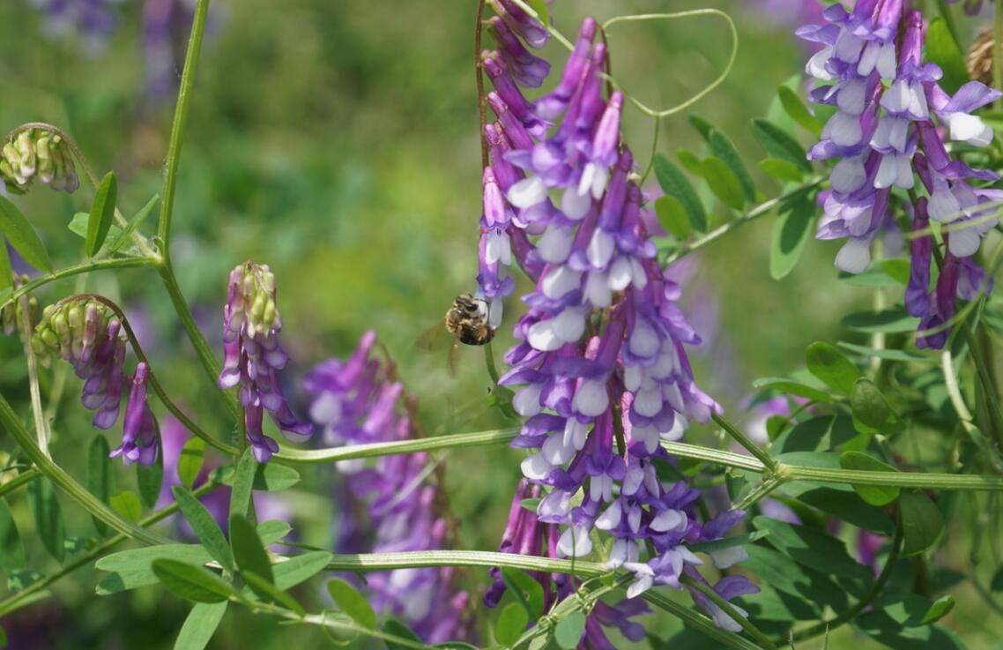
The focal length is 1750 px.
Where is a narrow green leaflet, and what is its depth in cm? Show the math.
Location: (142, 566)
Endpoints: (99, 583), (204, 548)
Span in the image = sqrt((204 - 99)^2 + (583 - 548)^2) = 111 px
Real span: about 2.1 cm
Depth = focal length * real span / span in the image = 1750 * 2.1 / 111 = 33.1 cm
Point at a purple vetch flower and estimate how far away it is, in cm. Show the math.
Location: (256, 356)
Endpoints: (242, 264), (271, 457)
Span in the image = sqrt((271 - 242)^2 + (457 - 264)^2) = 195 px
Real span: about 3.7 cm
Depth = focal length * real span / span in the image = 1750 * 3.7 / 195 = 33.2 cm
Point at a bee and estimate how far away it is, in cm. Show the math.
Location: (458, 328)
Endpoints: (427, 351), (486, 306)
Span in the image = sqrt((486 - 427)^2 + (351 - 306)^2) = 74 px
Real span: about 1.6 cm
Depth = focal length * real span / span in the image = 1750 * 1.6 / 74 = 37.8 cm
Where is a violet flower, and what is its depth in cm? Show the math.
Location: (590, 332)
Endpoints: (583, 23), (631, 593)
Span in the image = sqrt((631 - 583)^2 + (593 - 23)^2) = 572 px
Real span: about 9.9 cm
Depth = focal length * real span / span in the image = 1750 * 9.9 / 572 = 30.3 cm
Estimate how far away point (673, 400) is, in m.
0.30
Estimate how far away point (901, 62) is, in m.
0.32
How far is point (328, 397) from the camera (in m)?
0.46
